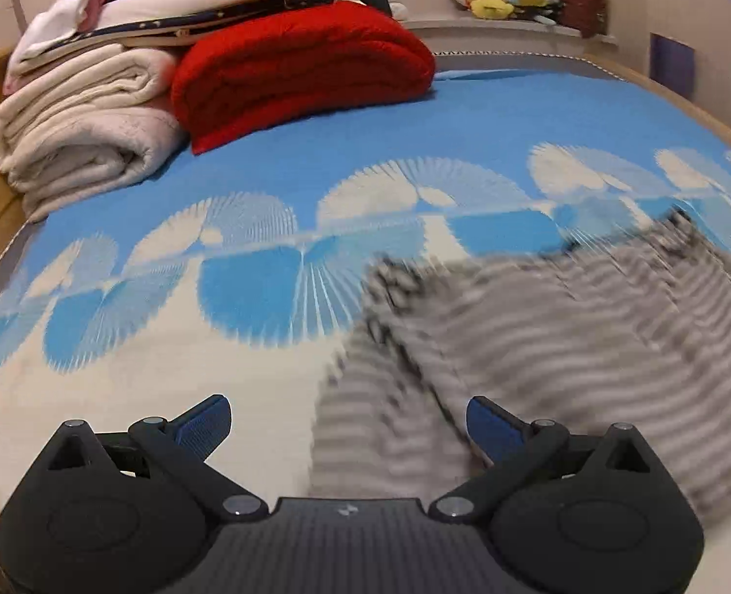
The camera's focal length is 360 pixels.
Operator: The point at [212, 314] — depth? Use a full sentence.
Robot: Judging by eye, the point at [212, 314] is 35.5cm from the camera.
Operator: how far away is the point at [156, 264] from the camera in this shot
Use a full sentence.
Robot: Looking through the camera, the point at [156, 264] is about 43.8cm away.
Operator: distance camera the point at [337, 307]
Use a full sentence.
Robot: Seen from the camera, the point at [337, 307] lies at a depth of 33.7cm.
